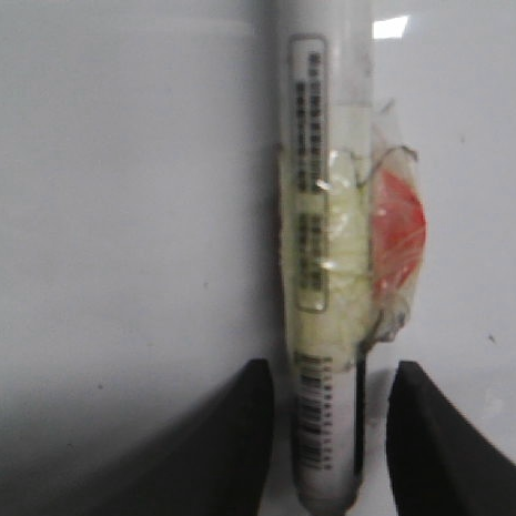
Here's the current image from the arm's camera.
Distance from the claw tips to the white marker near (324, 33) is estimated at 7.4 centimeters.
